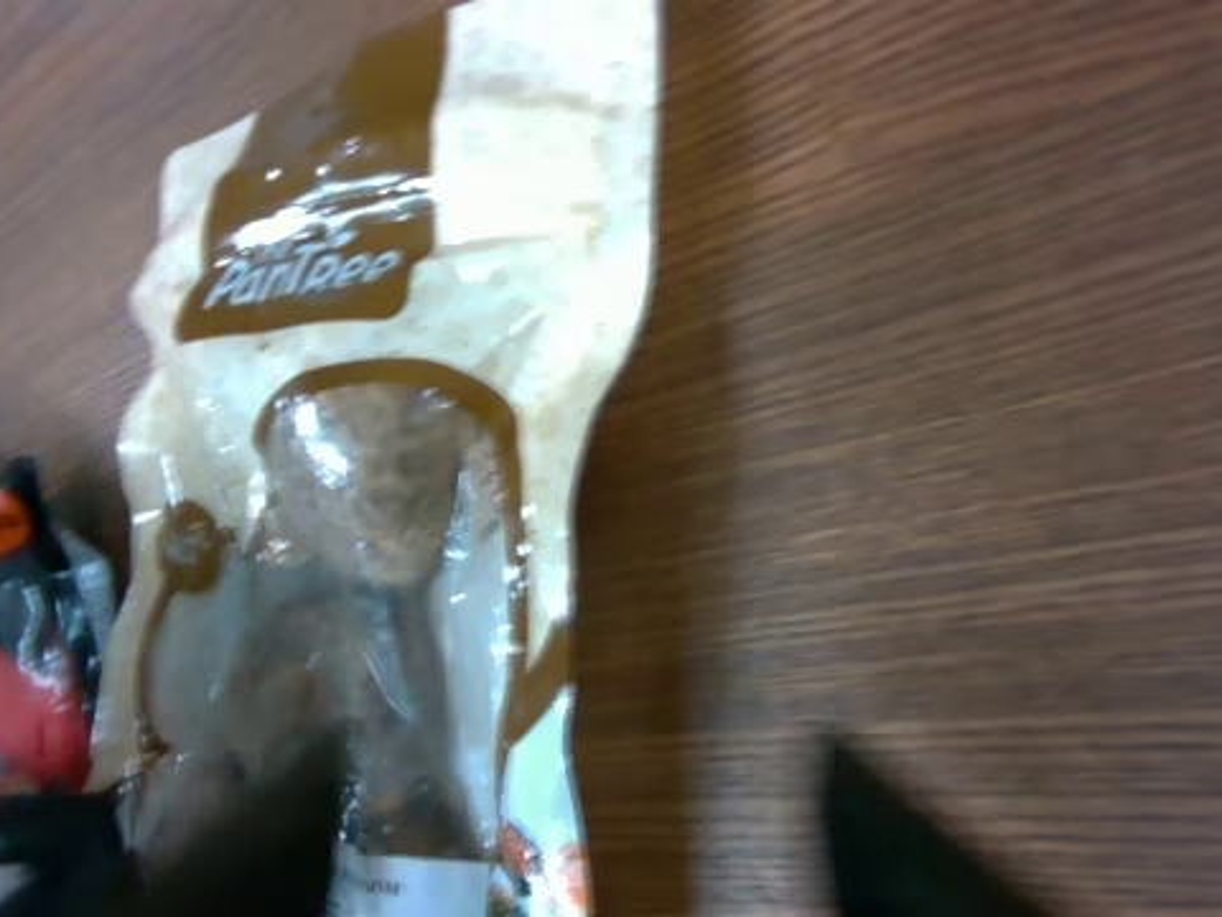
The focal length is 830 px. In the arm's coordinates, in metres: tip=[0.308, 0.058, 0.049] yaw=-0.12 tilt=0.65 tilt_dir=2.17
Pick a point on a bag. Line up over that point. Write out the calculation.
Bag: at (390, 294)
Where the gripper would land: (737, 662)
Error right in the image ≈ -0.059 m
Error up in the image ≈ 0.068 m
Image right, in the arm's axes = (cos(yaw), sin(yaw)) = (cos(-0.12), sin(-0.12)) = (0.993, -0.120)
Image up, in the arm's axes = (-sin(yaw), cos(yaw)) = (0.120, 0.993)
Move = error right × image right + error up × image up = -0.059 × (0.993, -0.120) + 0.068 × (0.120, 0.993) = (-0.050, 0.075) m
Target = tip + move = (0.308, 0.058) + (-0.050, 0.075) = (0.258, 0.133) m
Length of the move = √((-0.050)² + 0.075²) = 0.090 m
Lined up before moving (within 0.02 m)? 0.090 ≥ 0.02, so no
